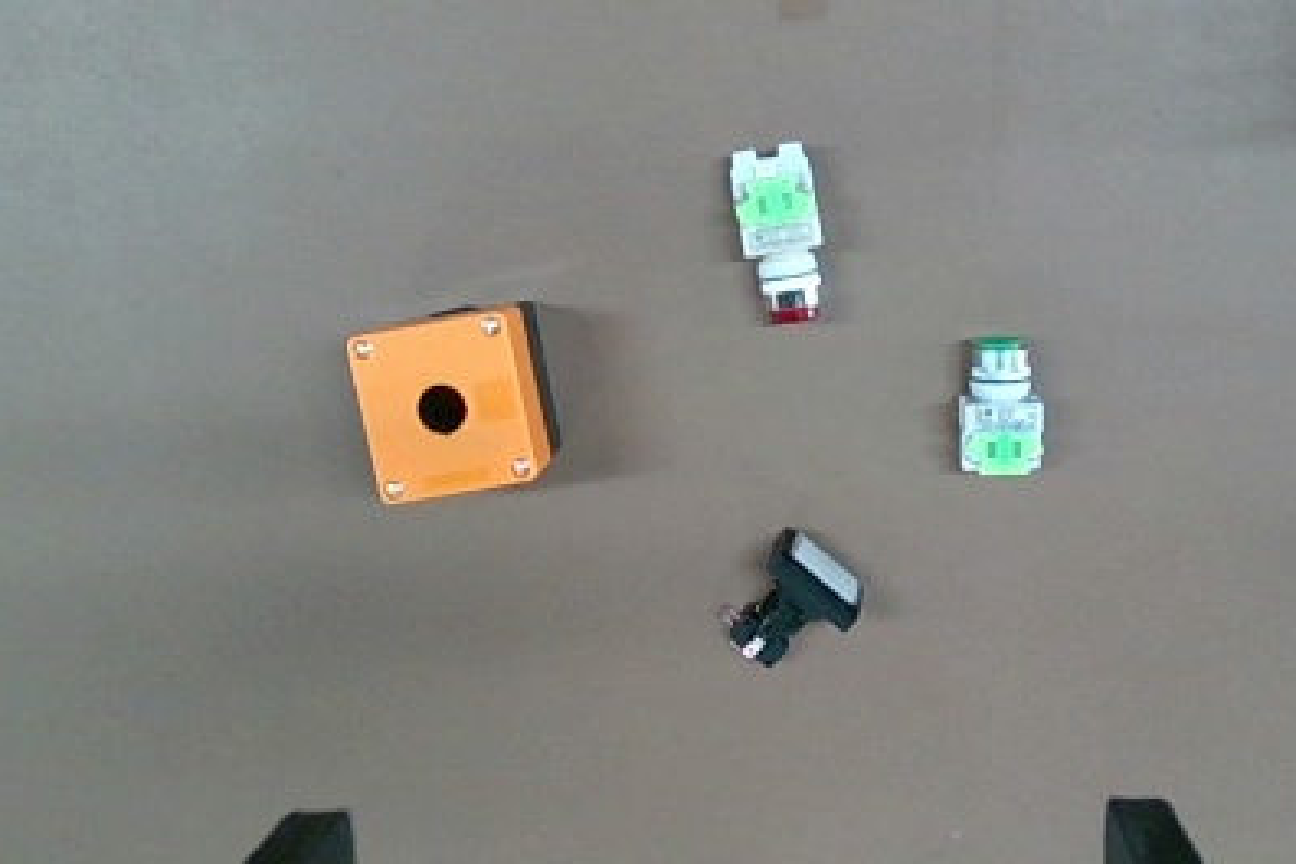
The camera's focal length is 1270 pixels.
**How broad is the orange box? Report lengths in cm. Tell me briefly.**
The orange box measures 8.0 cm across.

